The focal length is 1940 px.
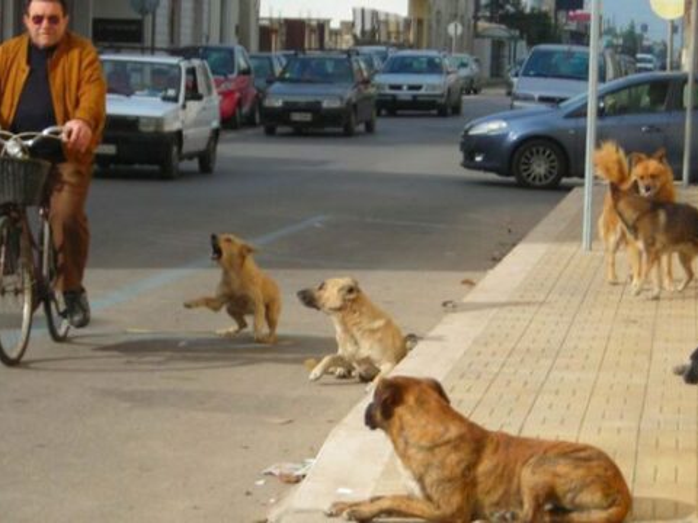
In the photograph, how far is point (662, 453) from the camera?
7919 mm

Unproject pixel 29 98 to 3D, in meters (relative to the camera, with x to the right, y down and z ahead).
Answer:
(-1.78, -0.91, 10.80)

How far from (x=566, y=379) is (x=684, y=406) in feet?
2.81

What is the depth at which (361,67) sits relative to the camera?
139ft

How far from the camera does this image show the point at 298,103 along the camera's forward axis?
39.3m

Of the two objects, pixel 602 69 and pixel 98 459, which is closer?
pixel 98 459

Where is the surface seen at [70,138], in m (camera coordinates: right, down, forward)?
(-1.50, -0.66, 10.43)

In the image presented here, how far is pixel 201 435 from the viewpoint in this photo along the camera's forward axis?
8.96 metres

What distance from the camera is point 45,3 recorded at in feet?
35.2

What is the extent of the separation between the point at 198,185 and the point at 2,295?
14.6m

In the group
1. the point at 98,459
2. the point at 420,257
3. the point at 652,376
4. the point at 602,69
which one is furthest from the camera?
the point at 602,69

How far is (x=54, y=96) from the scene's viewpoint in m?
10.8

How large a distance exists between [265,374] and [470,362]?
1.19m

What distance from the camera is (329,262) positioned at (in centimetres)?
1641

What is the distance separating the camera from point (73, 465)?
8170mm

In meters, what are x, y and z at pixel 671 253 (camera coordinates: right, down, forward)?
(2.31, -0.06, 13.95)

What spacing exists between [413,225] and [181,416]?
11089mm

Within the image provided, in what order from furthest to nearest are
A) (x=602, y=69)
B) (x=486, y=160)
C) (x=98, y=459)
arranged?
(x=602, y=69) → (x=486, y=160) → (x=98, y=459)

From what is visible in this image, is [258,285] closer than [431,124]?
Yes

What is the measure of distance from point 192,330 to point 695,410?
420 cm

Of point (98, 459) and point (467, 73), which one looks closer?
point (98, 459)

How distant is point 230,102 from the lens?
132 ft

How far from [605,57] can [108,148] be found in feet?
70.4
